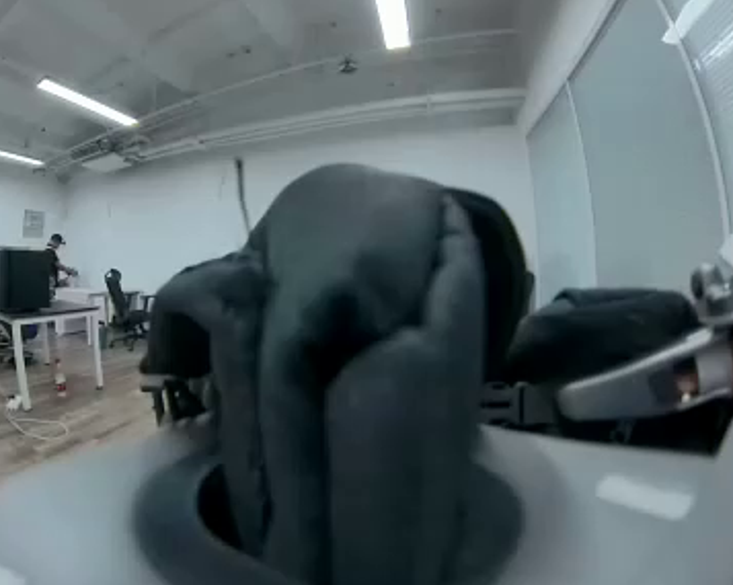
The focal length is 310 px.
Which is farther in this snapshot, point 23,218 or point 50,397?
point 23,218

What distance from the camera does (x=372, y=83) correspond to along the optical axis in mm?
3230

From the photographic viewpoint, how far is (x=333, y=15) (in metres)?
2.54

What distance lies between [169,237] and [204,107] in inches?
80.51

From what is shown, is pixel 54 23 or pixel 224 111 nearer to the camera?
pixel 54 23

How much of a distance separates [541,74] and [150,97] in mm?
4839

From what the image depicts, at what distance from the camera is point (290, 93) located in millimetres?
3427

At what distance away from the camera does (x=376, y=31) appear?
9.330 ft

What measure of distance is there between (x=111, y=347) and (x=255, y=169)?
10.487ft

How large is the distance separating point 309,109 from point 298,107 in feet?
0.51

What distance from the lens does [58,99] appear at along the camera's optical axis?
243.7cm

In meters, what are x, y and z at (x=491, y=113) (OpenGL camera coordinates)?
(1.538, 2.013, -3.209)

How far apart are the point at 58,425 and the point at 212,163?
3.76m

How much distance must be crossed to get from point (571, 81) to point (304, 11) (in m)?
2.67

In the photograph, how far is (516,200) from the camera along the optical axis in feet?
10.63

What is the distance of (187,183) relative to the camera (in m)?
3.95

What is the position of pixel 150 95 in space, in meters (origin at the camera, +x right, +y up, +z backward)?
(-2.990, 2.739, -3.133)

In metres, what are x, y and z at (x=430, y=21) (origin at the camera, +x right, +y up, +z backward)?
(0.826, 2.888, -2.634)

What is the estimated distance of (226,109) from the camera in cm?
358.9

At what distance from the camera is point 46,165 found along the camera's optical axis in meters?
3.42

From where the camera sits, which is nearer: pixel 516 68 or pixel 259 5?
pixel 259 5
